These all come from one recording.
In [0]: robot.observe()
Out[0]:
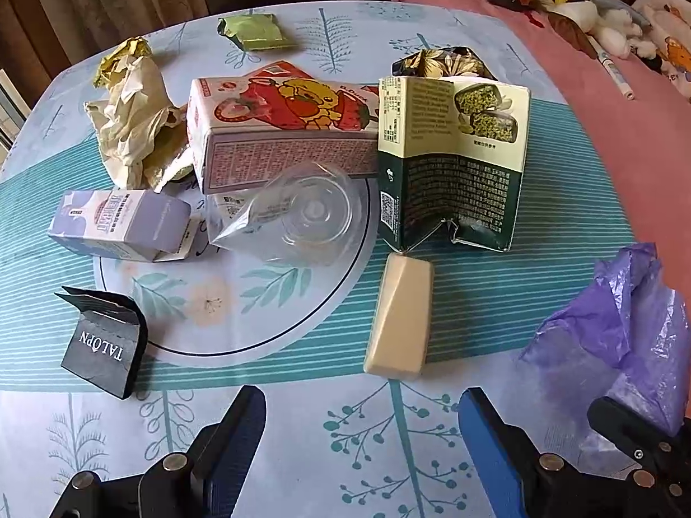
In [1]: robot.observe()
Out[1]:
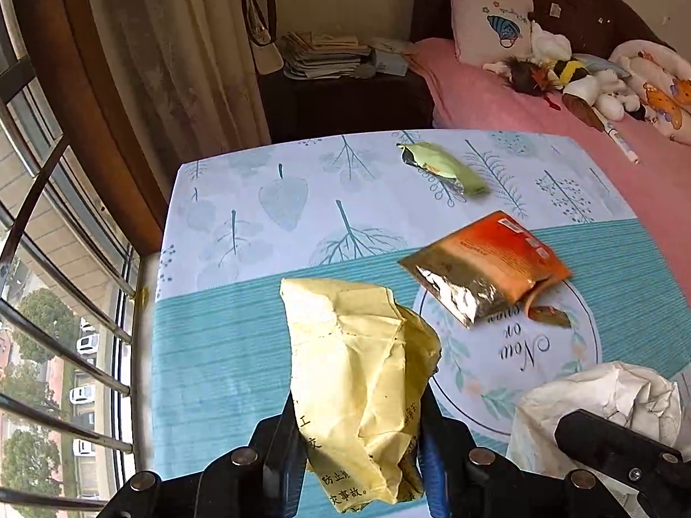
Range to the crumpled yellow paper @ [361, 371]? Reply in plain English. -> 9.1 cm or so.
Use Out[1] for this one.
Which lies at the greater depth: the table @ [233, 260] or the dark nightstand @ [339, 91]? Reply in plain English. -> The dark nightstand is more distant.
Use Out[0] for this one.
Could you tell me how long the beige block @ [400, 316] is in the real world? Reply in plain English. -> Approximately 5.4 cm.
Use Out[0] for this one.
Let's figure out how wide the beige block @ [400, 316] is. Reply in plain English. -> Somewhere near 2.5 cm.
